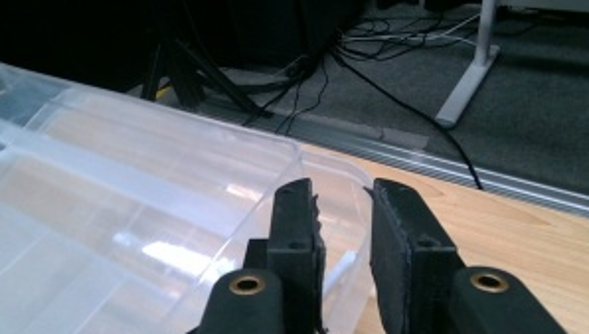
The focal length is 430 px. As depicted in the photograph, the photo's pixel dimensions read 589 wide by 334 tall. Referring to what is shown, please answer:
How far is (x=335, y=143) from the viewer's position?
4.834 ft

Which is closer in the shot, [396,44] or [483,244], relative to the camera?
[483,244]

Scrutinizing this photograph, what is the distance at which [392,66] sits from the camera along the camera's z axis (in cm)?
174.7

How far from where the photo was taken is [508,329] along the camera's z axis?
0.190ft

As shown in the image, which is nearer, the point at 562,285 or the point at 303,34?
the point at 562,285

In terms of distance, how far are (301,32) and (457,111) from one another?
2.099 feet

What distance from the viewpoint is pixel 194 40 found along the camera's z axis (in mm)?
1591

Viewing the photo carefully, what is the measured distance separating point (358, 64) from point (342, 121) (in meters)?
0.366

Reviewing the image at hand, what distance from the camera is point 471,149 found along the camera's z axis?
1.342m

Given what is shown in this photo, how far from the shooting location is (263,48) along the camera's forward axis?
173.7 cm

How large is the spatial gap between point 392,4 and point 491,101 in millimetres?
860

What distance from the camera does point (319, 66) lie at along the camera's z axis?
1.839 metres

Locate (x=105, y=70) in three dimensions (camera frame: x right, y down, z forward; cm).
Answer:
(-65.3, -33.5, 151.9)

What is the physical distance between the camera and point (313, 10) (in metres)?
1.648

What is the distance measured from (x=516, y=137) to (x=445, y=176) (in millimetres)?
286

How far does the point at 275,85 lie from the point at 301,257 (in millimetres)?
1696

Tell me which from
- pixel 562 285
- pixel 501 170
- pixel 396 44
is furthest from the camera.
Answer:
pixel 396 44

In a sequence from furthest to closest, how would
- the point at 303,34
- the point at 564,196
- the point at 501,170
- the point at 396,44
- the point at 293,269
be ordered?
the point at 396,44, the point at 303,34, the point at 501,170, the point at 564,196, the point at 293,269

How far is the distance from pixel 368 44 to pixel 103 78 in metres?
1.078

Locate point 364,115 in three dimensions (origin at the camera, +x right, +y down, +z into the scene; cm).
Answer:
(25.6, -18.5, 155.8)

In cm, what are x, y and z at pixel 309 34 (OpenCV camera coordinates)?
(5.9, -50.2, 165.0)

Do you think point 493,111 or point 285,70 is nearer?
point 493,111

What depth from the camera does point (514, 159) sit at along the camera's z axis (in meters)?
1.279
